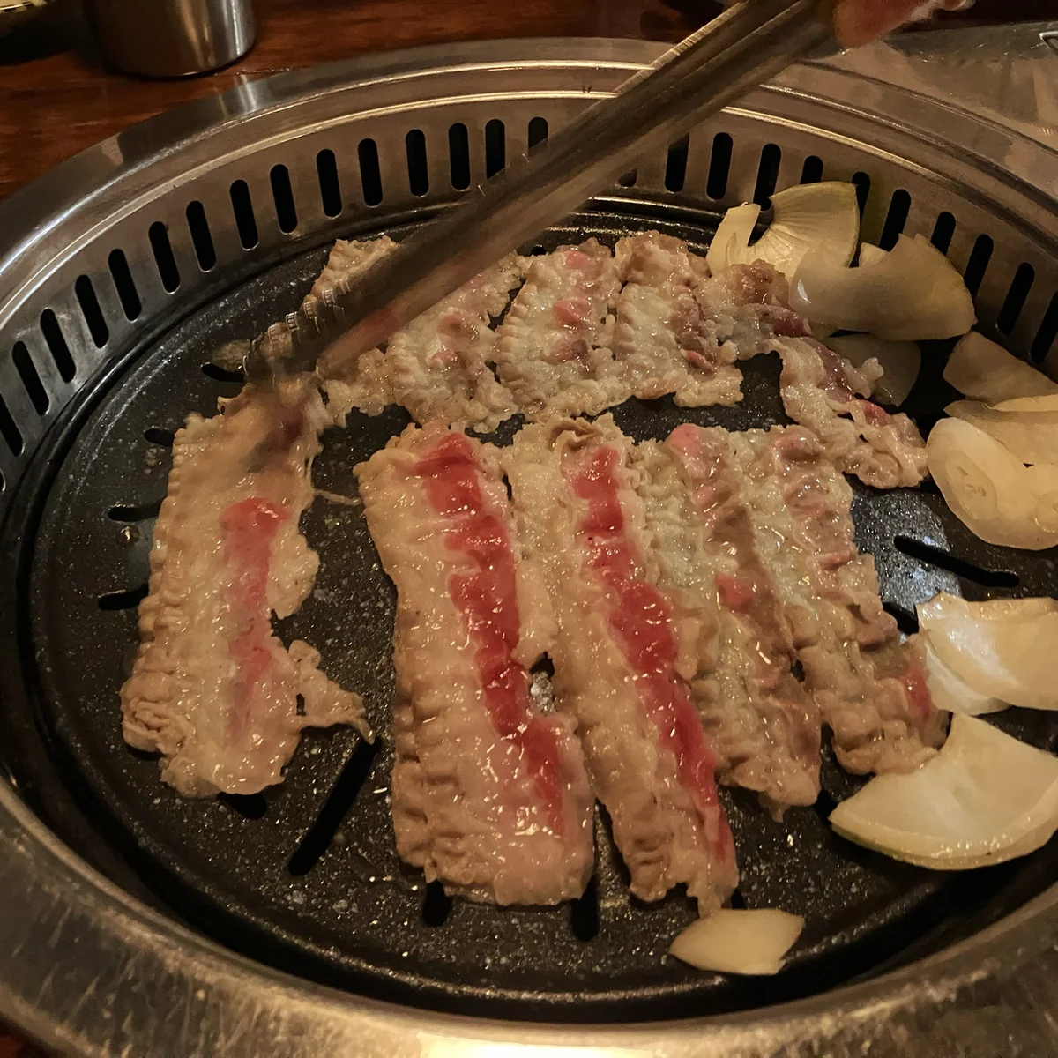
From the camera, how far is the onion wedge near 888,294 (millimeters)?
Approx. 465 millimeters.
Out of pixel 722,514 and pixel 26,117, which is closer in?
Pixel 722,514.
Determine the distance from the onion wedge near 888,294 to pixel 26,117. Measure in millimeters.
Approx. 317 millimeters.
